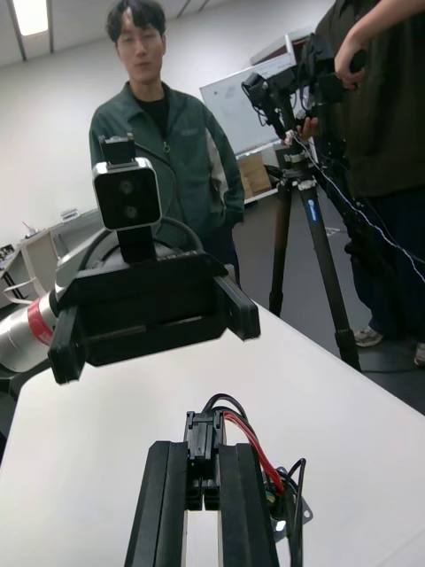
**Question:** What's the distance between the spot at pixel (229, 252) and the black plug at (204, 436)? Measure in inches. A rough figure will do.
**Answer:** Around 49 in, point to point.

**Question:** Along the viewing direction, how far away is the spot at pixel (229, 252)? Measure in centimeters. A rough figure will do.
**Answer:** Roughly 132 cm.

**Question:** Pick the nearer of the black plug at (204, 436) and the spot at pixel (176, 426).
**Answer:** the black plug at (204, 436)

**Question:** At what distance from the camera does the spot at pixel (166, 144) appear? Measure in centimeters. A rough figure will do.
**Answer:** About 109 cm from the camera.

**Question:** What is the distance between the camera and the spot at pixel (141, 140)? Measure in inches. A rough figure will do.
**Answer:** Estimated at 42 in.

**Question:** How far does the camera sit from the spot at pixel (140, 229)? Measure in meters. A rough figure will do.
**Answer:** Estimated at 0.26 m.

